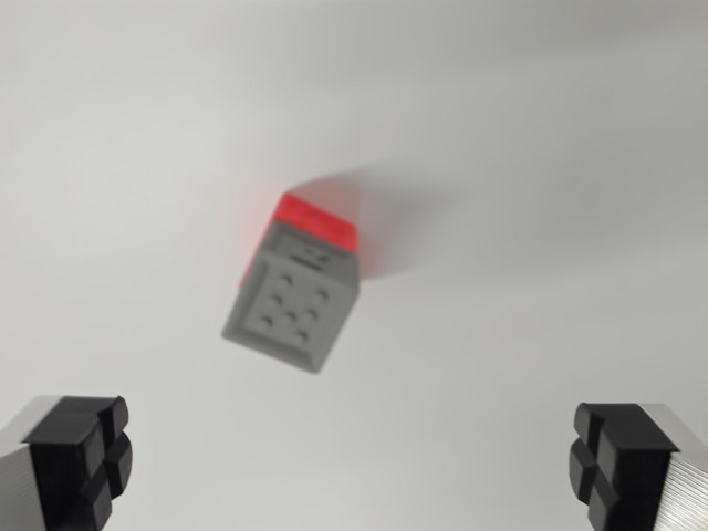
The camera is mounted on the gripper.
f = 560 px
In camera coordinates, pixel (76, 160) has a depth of thirty-six centimetres.
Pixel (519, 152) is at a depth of thirty-six centimetres.
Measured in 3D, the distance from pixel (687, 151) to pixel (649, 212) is four centimetres.
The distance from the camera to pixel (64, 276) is thirty-nine centimetres.
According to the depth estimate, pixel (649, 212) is thirty-eight centimetres from the camera.
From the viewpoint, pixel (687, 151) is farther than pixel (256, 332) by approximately seven centimetres.
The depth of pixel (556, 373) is forty-two centimetres.
